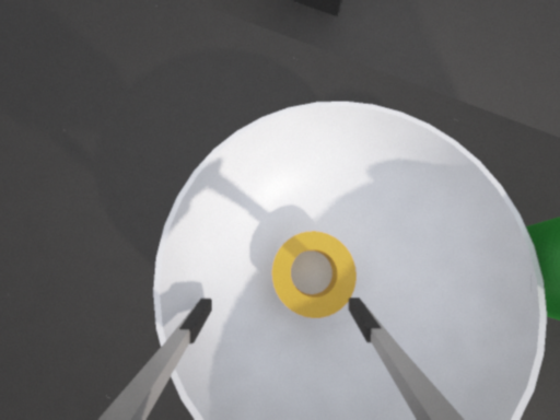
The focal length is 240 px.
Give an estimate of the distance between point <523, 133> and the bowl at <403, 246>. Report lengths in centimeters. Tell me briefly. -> From point <523, 133> to the bowl at <403, 246> it is 15.7 centimeters.
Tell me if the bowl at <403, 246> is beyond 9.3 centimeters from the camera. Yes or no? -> Yes.
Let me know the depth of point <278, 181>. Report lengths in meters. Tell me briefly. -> Relative to the camera, point <278, 181> sits at a depth of 0.180 meters.
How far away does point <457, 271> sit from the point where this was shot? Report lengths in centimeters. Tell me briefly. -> The camera is separated from point <457, 271> by 15.4 centimeters.
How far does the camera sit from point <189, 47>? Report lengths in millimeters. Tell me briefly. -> Point <189, 47> is at a depth of 234 millimeters.
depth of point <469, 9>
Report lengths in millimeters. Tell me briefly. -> The range from the camera to point <469, 9> is 1110 millimeters.
